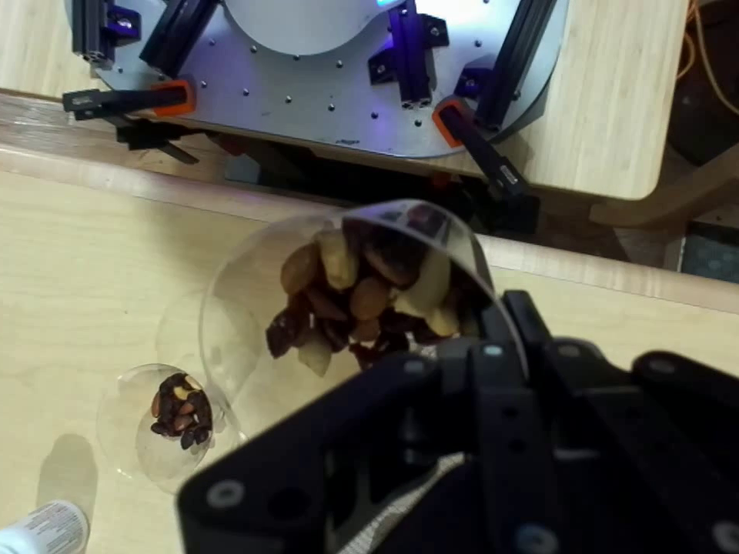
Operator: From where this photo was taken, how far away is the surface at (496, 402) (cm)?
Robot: 10.0
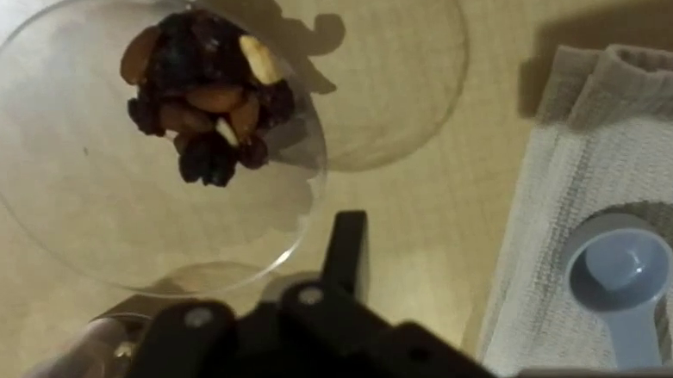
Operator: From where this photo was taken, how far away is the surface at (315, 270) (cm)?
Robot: 27.1
